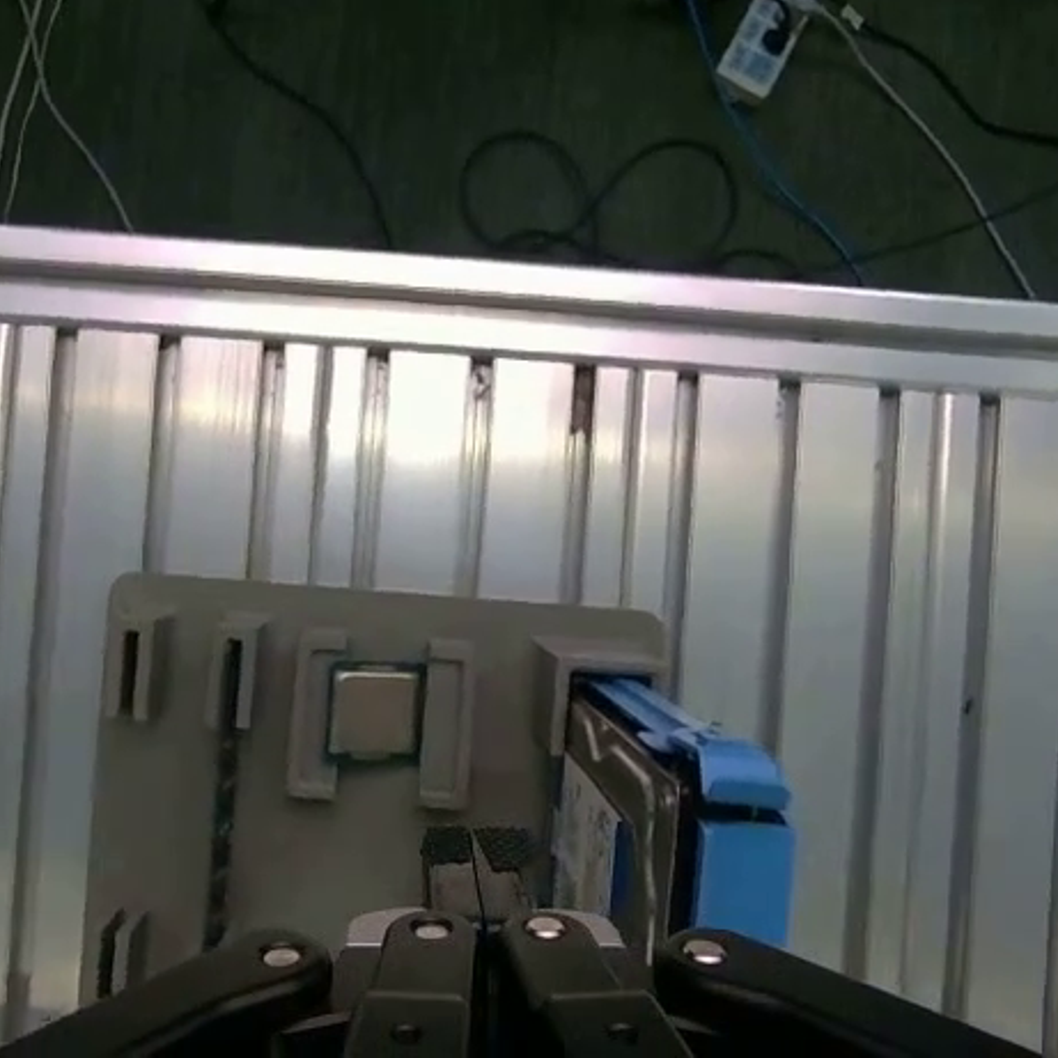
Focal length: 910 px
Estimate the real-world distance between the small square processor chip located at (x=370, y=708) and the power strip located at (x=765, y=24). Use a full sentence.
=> The distance from the small square processor chip located at (x=370, y=708) to the power strip located at (x=765, y=24) is 1.215 m.
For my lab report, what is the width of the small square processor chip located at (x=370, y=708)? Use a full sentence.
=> The estimated width of the small square processor chip located at (x=370, y=708) is 0.031 m.
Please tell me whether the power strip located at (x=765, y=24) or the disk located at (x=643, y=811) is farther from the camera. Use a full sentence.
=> For the power strip located at (x=765, y=24) versus the disk located at (x=643, y=811), the deeper object is the power strip.
